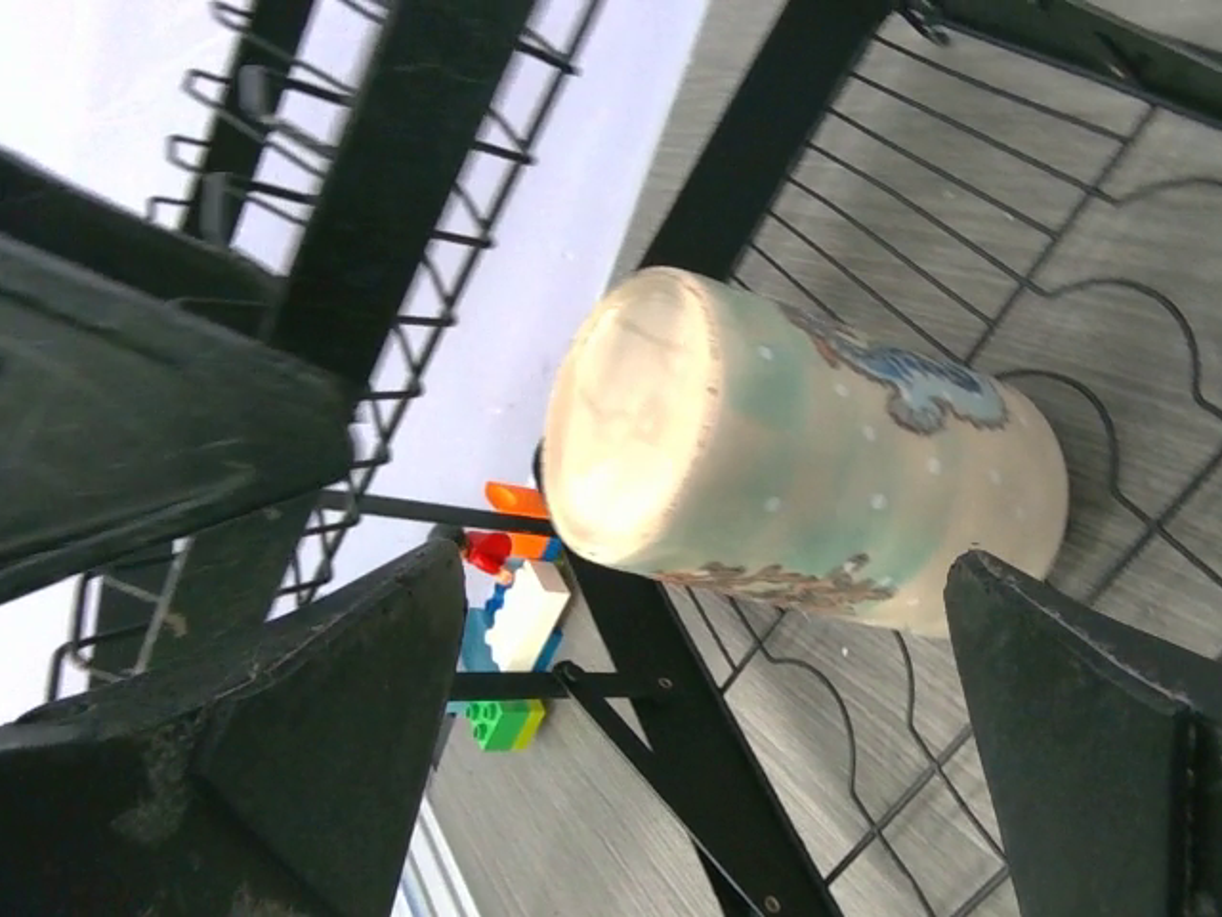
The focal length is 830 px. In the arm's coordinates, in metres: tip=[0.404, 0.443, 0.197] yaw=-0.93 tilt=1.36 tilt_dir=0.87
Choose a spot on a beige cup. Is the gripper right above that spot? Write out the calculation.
Beige cup: at (787, 463)
Spot straight below the gripper: (702, 568)
Gap right in the image ~ -0.011 m, ignoring height (the point only appears right of the landing spot because of the viewpoint)
Gap up in the image ~ 0.033 m
Image right, in the arm's axes = (cos(yaw), sin(yaw)) = (cos(-0.93), sin(-0.93)) = (0.598, -0.802)
Image up, in the arm's axes = (-sin(yaw), cos(yaw)) = (0.802, 0.598)
Move = gap right * image right + gap up * image up = -0.011 * (0.598, -0.802) + 0.033 * (0.802, 0.598) = (0.020, 0.029) m
Goal = tip + move = (0.404, 0.443) + (0.020, 0.029) = (0.424, 0.472) m
Length of the move = sqrt(0.020**2 + 0.029**2) = 0.035 m
Lined up (within 0.02 m)? 0.035 >= 0.02, so no
